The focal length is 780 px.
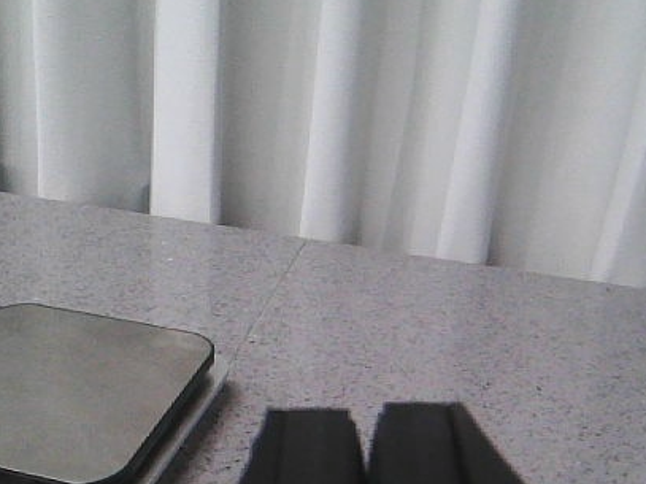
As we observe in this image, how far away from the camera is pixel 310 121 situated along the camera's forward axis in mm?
712

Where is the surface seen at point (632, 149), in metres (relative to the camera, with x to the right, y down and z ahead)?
(0.266, -0.079, 0.668)

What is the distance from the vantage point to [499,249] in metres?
0.74

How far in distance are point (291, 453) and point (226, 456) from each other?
13.35 inches

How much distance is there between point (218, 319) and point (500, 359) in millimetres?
203

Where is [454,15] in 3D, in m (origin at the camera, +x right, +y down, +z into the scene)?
(0.113, -0.195, 0.673)

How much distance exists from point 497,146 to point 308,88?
17.7 centimetres

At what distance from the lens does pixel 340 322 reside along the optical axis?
0.58 m

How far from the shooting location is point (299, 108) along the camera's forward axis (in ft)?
2.39

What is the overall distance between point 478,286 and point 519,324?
7.1 cm

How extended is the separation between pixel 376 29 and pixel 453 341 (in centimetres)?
28.8

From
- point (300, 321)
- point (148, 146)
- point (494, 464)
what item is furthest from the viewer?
point (148, 146)

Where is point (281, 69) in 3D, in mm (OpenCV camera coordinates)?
(-38, -159, 722)

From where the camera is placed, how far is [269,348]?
0.53 metres

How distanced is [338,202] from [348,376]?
0.25 meters

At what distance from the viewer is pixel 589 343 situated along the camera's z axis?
1.908ft

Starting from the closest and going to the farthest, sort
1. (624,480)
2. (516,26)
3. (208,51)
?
(624,480) < (516,26) < (208,51)

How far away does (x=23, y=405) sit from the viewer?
38.5 cm

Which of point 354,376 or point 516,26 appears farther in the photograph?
point 516,26

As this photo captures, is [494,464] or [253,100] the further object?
[253,100]

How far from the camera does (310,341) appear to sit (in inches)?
21.44

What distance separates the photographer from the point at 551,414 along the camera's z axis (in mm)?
483

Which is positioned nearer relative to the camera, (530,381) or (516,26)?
(530,381)
